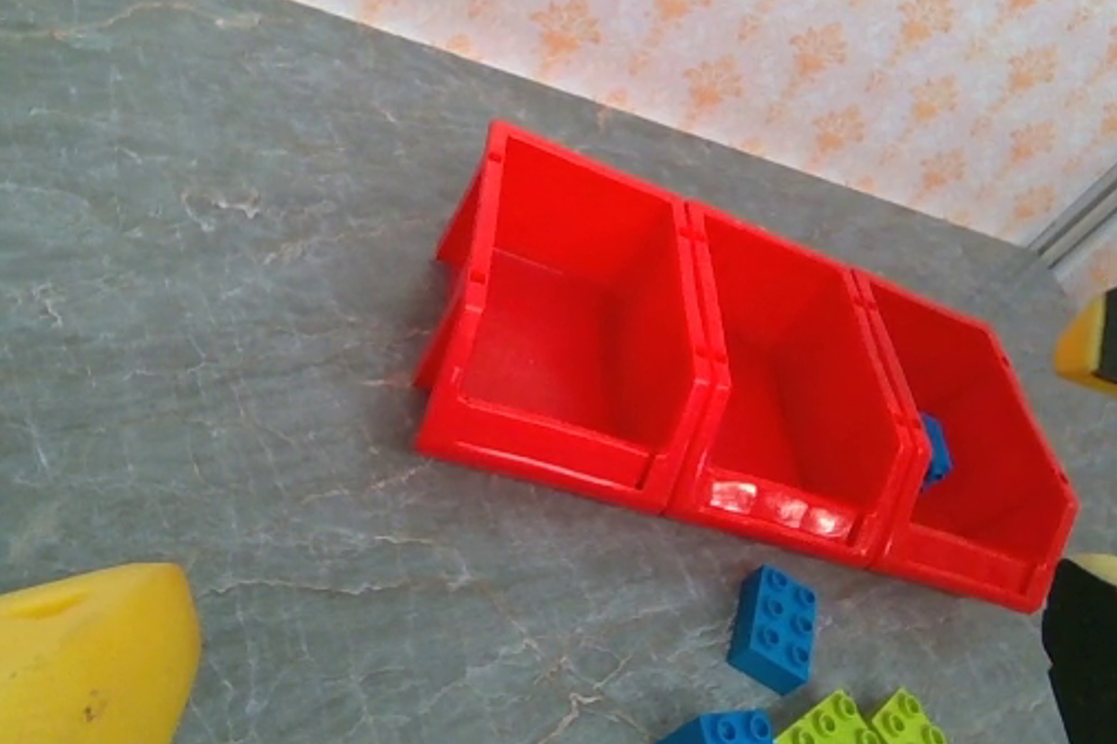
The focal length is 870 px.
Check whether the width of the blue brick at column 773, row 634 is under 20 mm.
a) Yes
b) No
b) No
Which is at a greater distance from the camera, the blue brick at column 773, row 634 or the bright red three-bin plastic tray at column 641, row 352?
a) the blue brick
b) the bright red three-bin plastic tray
b) the bright red three-bin plastic tray
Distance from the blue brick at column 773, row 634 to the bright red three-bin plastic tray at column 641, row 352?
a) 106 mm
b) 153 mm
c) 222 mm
b) 153 mm
